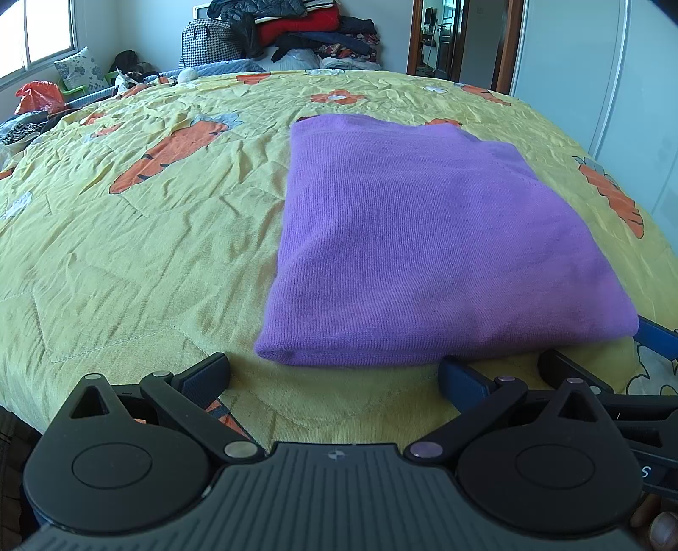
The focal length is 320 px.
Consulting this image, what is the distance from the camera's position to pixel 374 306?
14.2 centimetres

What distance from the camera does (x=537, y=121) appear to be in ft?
1.646

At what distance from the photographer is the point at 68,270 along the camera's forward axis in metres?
0.182

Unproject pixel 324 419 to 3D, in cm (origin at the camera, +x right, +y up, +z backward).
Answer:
(-0.5, -5.8, -12.5)

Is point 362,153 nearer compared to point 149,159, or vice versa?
point 362,153

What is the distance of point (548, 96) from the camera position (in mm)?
848

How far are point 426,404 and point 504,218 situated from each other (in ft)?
0.469

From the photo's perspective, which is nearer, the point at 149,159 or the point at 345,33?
the point at 149,159

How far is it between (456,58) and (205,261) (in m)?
4.303

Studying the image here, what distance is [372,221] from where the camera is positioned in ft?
0.580

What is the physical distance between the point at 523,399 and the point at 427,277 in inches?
3.59

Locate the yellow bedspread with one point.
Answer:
[127, 263]

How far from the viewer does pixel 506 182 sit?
0.713 feet

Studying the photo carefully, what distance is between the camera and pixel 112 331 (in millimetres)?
149

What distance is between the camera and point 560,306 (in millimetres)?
143

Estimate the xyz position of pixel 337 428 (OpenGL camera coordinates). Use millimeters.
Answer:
(1, -61, -123)

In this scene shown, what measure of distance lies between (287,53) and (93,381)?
7.265 ft

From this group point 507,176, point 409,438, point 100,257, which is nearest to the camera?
point 409,438
